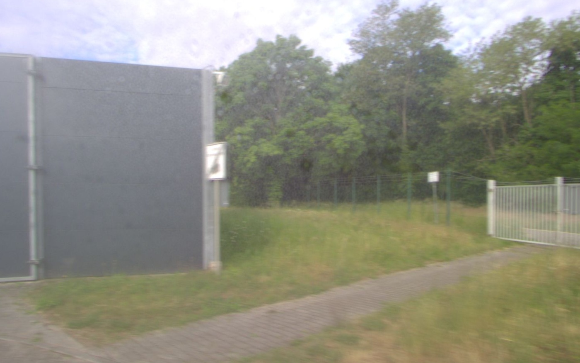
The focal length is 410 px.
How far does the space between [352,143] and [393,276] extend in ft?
74.1

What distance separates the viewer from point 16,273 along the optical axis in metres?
6.63

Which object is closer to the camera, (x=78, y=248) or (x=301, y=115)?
(x=78, y=248)

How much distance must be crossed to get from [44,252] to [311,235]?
537 centimetres

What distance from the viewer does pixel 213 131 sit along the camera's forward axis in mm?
7739

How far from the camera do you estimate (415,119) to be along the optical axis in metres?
43.0

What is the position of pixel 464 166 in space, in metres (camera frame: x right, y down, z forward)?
(15.07, -1.19, 36.05)

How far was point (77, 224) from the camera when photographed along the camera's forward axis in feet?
23.1

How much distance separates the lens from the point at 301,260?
26.0ft

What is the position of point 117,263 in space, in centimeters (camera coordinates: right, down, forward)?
(-284, 129, 651)

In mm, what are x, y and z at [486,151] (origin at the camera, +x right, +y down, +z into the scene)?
(14753, -2164, 31502)

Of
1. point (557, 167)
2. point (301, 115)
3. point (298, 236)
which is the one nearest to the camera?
point (298, 236)

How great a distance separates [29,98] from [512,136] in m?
36.2

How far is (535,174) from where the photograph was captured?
24637mm

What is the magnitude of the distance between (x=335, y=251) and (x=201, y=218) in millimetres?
2814

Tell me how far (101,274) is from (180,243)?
1.47 meters

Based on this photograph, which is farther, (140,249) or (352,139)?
(352,139)

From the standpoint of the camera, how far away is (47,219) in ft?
22.7

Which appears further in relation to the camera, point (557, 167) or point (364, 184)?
point (364, 184)

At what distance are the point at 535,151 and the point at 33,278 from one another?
86.7 ft

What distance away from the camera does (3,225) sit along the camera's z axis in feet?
21.6

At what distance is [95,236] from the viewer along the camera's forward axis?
7124 millimetres

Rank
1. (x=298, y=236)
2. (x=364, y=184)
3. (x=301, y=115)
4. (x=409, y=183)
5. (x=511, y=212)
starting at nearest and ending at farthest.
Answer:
1. (x=298, y=236)
2. (x=511, y=212)
3. (x=301, y=115)
4. (x=409, y=183)
5. (x=364, y=184)
